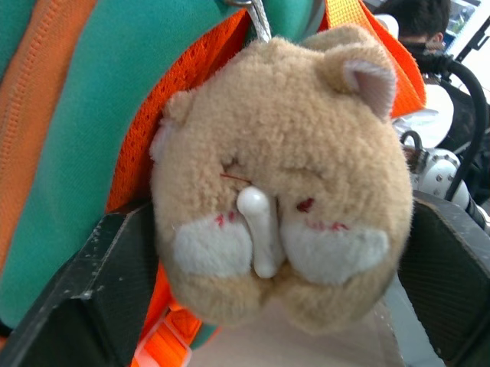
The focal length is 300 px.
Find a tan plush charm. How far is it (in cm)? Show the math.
Pixel: (281, 190)
Opposite edges: (259, 42), (299, 325)
Apparent size = √((299 − 259)² + (325 − 42)²) = 286 px
Actual size ≈ 7.0 cm
Depth = focal length × actual size ÷ apparent size = 300 × 7.0 ÷ 286 = 7.3 cm
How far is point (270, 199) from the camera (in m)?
0.07
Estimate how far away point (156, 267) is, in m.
0.09
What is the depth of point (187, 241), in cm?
7.2
